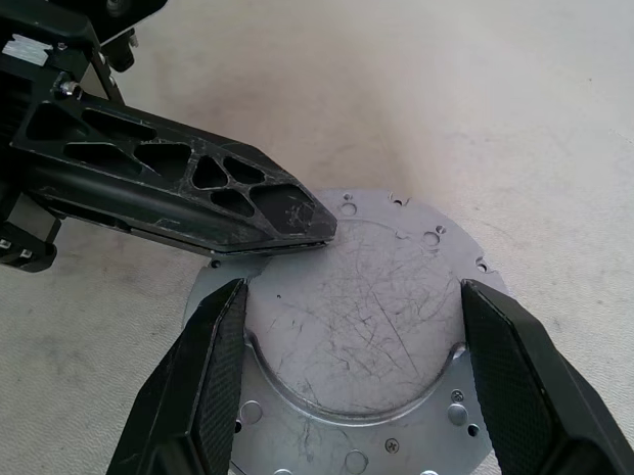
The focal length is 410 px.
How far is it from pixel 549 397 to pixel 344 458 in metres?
0.04

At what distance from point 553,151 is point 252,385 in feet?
0.55

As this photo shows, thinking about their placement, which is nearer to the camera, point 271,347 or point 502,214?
point 271,347

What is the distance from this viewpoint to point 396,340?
0.10 metres

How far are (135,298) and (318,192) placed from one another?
0.255 feet

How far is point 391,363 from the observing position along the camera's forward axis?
0.09 metres

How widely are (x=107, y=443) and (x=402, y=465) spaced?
0.09 metres

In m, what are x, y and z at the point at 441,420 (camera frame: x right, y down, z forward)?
(0.027, 0.040, 0.089)

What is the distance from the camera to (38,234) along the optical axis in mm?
94

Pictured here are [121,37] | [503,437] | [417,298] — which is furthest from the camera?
[121,37]

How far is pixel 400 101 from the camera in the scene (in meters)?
0.20

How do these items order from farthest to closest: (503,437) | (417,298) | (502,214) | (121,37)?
1. (502,214)
2. (121,37)
3. (417,298)
4. (503,437)

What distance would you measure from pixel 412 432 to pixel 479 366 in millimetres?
21

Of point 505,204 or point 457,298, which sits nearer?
point 457,298

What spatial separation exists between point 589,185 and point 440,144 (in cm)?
6.5

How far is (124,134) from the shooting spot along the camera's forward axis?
8.9 centimetres

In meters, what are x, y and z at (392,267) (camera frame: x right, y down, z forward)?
(0.020, 0.008, 0.106)

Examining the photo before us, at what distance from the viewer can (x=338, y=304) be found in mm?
99

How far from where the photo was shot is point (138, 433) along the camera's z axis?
0.06 m

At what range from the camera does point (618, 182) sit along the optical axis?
17.3 centimetres

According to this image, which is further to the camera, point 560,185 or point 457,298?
point 560,185

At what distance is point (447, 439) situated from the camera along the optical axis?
8.8 centimetres

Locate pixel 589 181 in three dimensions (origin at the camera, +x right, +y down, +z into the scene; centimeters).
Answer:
(11.7, -2.4, 17.3)
